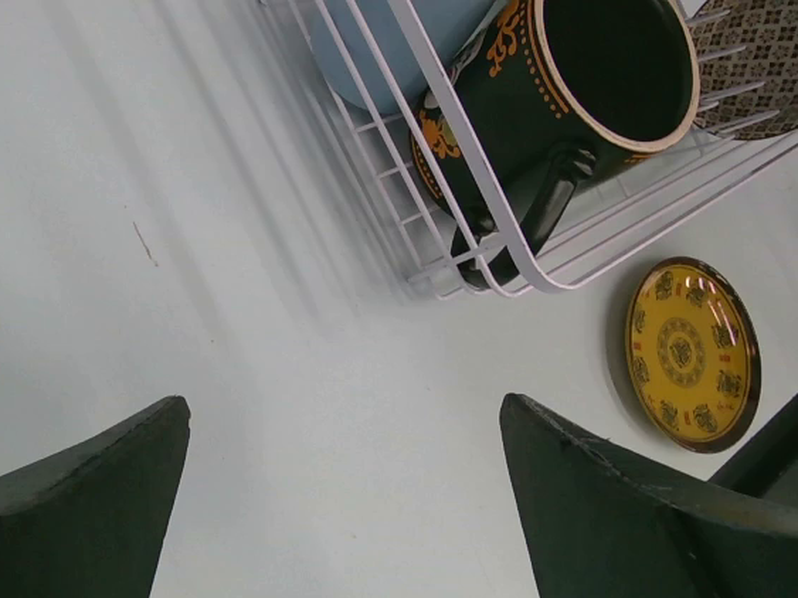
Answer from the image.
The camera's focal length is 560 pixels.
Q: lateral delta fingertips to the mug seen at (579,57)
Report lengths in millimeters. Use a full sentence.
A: The left/right displacement of the mug seen at (579,57) relative to the tool tip is 110 mm right.
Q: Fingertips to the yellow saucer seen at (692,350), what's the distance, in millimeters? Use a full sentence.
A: The straight-line distance between the gripper tips and the yellow saucer seen at (692,350) is 388 mm.
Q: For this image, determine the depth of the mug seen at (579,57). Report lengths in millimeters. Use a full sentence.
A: From the viewpoint of this photo, the mug seen at (579,57) is 255 mm away.
